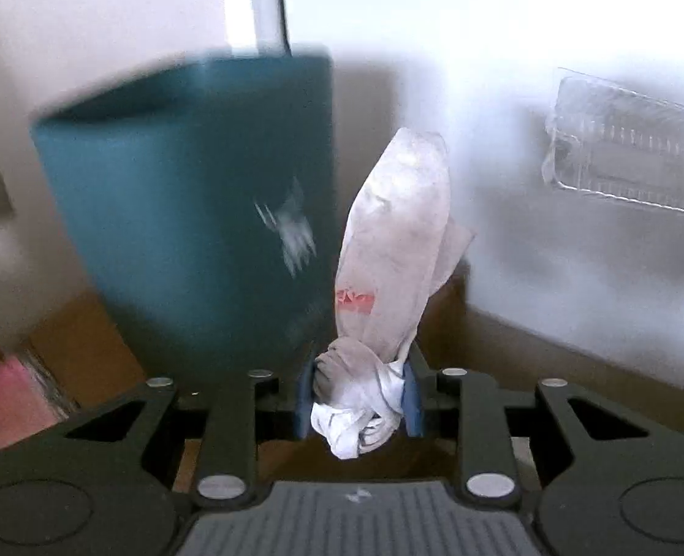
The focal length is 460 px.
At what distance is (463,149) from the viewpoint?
1.724 ft

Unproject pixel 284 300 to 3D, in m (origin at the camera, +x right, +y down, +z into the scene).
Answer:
(-0.045, 0.018, 0.358)

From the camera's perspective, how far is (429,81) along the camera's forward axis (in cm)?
50.4

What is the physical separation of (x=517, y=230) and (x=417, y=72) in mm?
234

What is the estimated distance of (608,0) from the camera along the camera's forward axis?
0.31 m

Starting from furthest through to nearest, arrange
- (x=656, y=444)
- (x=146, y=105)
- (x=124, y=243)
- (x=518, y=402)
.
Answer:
1. (x=146, y=105)
2. (x=124, y=243)
3. (x=518, y=402)
4. (x=656, y=444)

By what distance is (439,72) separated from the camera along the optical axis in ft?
1.60

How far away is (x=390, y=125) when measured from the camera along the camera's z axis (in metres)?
0.58

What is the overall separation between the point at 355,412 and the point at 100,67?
1.912 feet

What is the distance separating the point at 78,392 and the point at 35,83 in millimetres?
377

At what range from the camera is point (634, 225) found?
0.42 metres

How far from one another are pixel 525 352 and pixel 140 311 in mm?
540

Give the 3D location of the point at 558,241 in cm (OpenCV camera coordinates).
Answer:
(26.1, -4.2, 50.5)

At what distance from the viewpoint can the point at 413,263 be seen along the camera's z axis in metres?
0.13

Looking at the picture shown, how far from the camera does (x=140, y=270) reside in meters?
0.29

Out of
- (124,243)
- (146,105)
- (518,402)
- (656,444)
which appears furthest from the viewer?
(146,105)

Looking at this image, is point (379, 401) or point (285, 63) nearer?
point (379, 401)

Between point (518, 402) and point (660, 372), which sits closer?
point (518, 402)

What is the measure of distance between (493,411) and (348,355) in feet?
0.17

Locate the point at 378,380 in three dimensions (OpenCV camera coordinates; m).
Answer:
(0.010, 0.029, 0.125)

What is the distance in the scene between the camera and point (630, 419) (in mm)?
73

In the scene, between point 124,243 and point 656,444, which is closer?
point 656,444

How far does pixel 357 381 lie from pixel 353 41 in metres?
0.54
